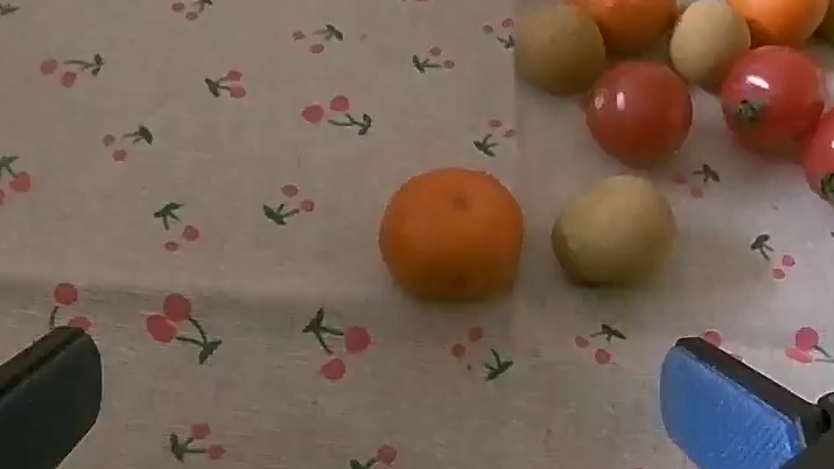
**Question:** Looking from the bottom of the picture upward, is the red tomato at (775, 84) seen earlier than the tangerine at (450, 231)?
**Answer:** No.

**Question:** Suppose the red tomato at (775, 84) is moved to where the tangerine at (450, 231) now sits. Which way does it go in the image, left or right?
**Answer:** Left.

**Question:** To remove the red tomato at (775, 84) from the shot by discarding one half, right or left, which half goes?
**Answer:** Right.

